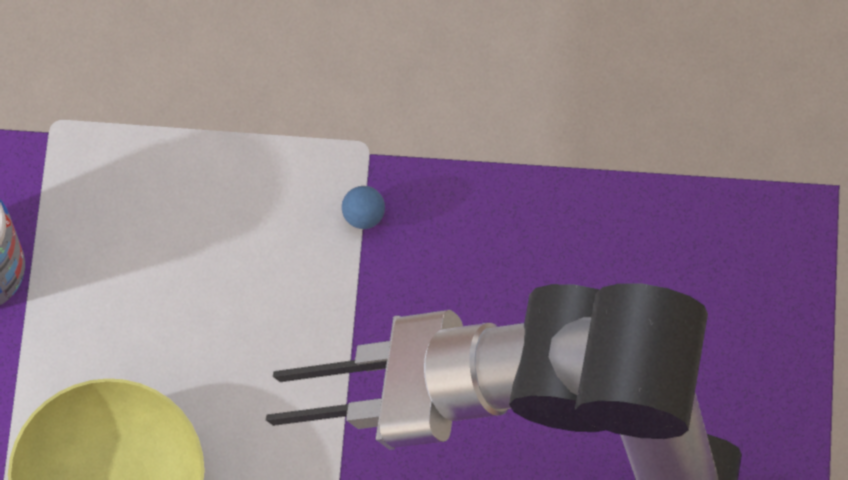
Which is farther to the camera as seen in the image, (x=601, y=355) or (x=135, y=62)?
(x=135, y=62)

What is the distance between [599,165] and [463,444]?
1088 mm

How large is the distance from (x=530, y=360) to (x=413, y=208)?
1.589ft

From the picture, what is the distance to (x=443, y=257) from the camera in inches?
116.22

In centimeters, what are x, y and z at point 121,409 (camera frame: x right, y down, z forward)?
(-27.1, 15.2, 288.1)

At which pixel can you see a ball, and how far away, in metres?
(363,207), 2.927 metres

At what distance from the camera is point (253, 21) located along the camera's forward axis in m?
3.997

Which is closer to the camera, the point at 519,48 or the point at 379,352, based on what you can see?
the point at 379,352

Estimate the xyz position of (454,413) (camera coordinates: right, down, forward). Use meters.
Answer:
(0.024, 0.139, 2.572)

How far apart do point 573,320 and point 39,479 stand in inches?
23.66

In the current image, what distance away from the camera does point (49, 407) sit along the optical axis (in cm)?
285.7

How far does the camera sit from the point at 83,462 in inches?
113.50

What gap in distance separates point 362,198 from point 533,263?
0.168m

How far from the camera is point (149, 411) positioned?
113.15 inches

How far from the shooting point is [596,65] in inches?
156.43

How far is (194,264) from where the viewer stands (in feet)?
9.680

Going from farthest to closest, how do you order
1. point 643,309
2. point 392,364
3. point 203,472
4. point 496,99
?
point 496,99 > point 203,472 > point 392,364 > point 643,309

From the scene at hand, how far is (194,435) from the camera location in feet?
9.313
